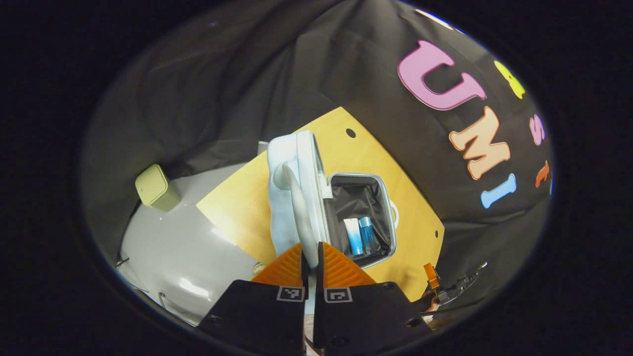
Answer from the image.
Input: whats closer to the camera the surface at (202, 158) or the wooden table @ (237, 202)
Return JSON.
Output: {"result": "wooden table @ (237, 202)"}
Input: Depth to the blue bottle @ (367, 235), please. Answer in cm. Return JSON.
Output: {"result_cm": 44.5}
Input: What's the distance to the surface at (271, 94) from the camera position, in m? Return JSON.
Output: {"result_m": 0.778}
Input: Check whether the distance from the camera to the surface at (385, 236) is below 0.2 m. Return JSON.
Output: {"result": false}
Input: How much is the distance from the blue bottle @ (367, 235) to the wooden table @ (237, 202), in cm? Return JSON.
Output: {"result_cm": 38.2}
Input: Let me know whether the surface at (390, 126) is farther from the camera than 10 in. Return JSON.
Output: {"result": true}
